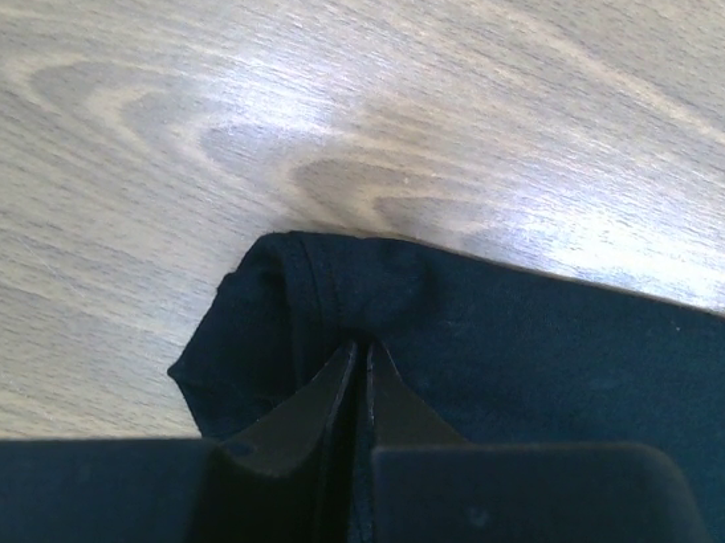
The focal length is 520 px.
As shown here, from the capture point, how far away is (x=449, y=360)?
153 millimetres

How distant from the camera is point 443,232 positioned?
0.487ft

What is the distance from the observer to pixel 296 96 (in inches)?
5.54

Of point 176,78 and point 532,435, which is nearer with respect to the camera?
point 176,78

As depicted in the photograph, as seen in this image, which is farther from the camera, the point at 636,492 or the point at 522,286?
the point at 522,286

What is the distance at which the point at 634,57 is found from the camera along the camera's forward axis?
0.464 ft

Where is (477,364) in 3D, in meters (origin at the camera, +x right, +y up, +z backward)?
(0.035, -0.028, -0.153)

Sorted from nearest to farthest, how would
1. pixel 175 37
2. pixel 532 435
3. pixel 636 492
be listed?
1. pixel 636 492
2. pixel 175 37
3. pixel 532 435

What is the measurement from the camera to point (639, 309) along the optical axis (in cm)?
15.2

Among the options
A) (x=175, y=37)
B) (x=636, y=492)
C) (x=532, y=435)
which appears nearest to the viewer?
(x=636, y=492)

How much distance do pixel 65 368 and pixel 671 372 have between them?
0.599 feet

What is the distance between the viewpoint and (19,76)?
13.8cm

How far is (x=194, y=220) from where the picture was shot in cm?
14.6

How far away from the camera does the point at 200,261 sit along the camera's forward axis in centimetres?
14.8

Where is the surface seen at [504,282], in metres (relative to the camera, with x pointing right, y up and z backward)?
(0.041, -0.003, -0.149)

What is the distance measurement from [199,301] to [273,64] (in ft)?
0.22

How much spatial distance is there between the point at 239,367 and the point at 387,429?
0.08 metres

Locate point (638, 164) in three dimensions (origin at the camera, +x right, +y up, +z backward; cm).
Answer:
(8.0, 3.1, -14.7)

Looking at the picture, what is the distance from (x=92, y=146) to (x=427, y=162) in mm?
90

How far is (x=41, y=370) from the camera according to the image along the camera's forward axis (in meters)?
0.15

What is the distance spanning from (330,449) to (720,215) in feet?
0.46

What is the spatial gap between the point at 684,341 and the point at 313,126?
0.13 meters
